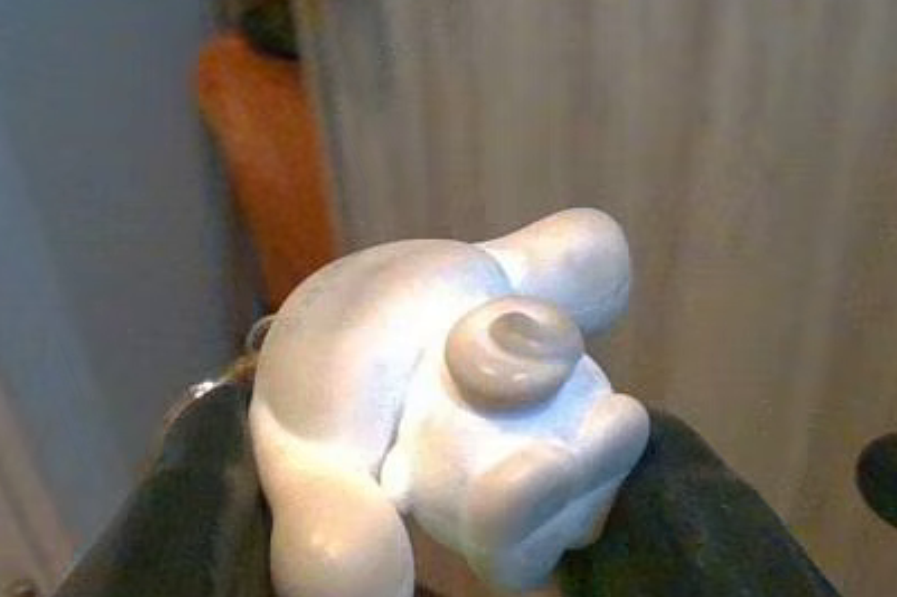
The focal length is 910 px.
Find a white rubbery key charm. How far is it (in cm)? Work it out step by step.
Position in the image: (446, 417)
Edge pixels: (257, 474), (637, 403)
Span in pixels = √((637 − 257)² + (474 − 403)²) = 387 px
True span ≈ 3.5 cm
Distance from the camera = focal length × true span / span in pixels = 910 × 3.5 / 387 = 8.2 cm
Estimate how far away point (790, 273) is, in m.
0.575
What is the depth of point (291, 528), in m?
0.079
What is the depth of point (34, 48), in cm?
85.0
